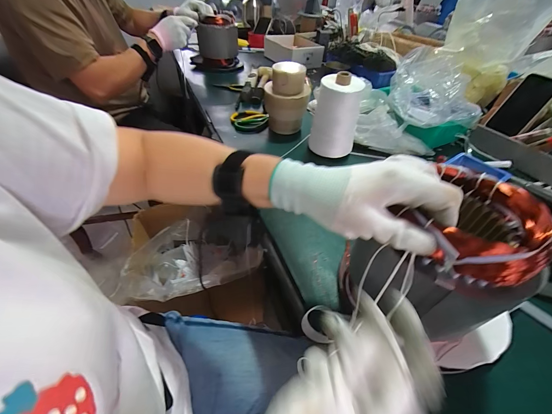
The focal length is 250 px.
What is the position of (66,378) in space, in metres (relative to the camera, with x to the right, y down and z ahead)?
(-0.131, 0.107, 0.154)

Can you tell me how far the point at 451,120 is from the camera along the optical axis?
1.888 feet

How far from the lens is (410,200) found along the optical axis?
0.668 ft

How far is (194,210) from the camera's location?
35.42 inches

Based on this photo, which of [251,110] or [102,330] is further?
[251,110]

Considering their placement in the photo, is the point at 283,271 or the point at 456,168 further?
the point at 283,271

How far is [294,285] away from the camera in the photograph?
1.177ft

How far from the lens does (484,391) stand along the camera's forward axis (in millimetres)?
274

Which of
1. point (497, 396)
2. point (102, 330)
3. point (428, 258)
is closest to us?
point (102, 330)

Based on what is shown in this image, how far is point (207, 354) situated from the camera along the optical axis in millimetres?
434

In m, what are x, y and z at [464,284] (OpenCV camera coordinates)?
(0.159, 0.065, 0.208)

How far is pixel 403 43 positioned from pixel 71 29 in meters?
1.10

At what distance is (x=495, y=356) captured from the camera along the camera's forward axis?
0.932 ft

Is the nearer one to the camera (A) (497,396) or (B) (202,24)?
(A) (497,396)

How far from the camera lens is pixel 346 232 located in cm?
21.3

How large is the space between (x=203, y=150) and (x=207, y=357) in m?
0.36

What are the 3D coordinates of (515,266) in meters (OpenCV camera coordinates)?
(0.183, 0.046, 0.189)

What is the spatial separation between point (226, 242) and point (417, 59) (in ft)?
2.65

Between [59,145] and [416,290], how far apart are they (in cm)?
33.5

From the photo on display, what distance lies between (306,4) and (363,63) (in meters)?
0.69

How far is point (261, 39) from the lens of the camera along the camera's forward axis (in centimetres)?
117.6

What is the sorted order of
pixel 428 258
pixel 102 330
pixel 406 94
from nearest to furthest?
pixel 102 330 < pixel 428 258 < pixel 406 94

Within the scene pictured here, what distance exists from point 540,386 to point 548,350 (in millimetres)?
57
